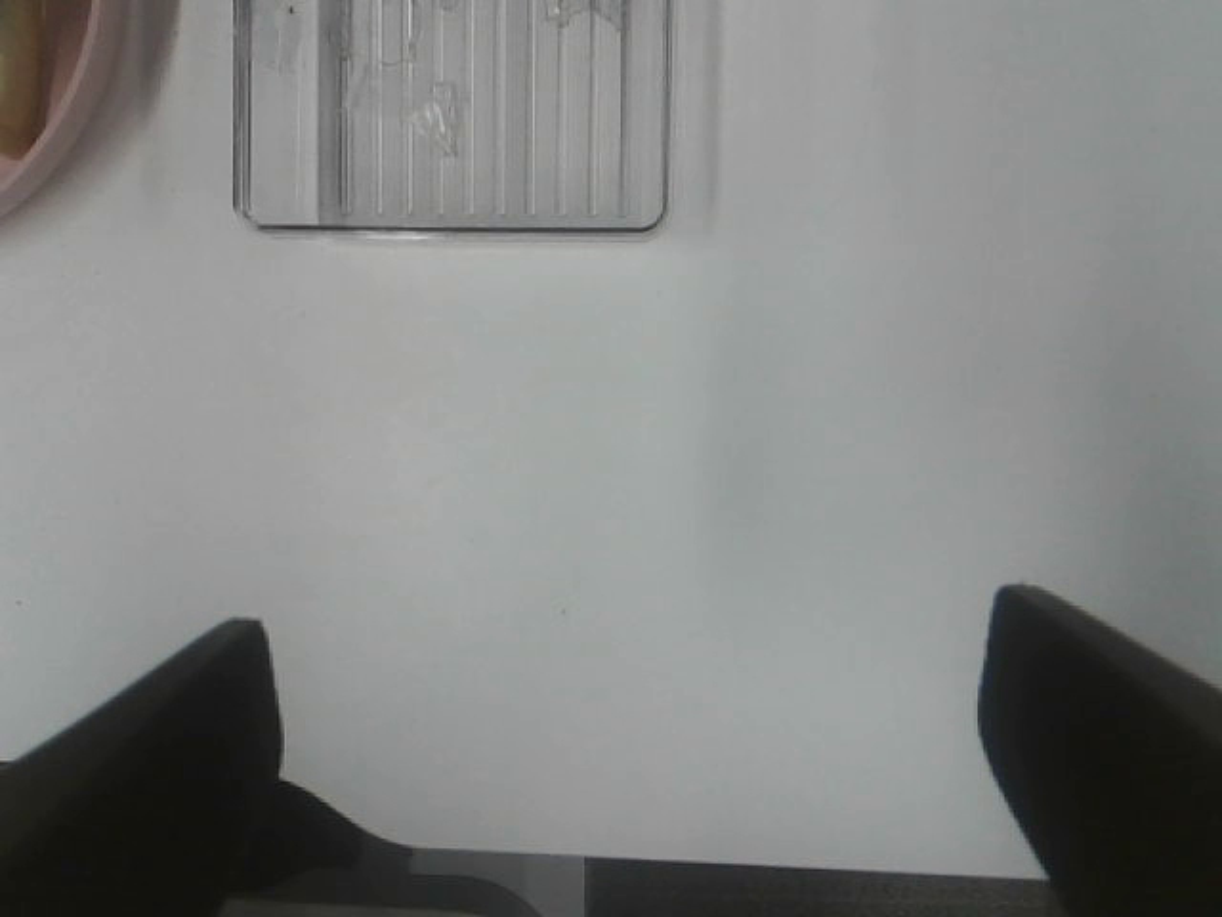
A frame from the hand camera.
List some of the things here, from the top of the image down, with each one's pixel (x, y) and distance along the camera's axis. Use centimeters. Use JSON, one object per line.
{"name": "brown object", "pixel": [21, 29], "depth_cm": 32.9}
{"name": "pink bowl", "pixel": [86, 35], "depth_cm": 31.8}
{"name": "clear plastic tray", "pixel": [405, 115], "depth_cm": 34.0}

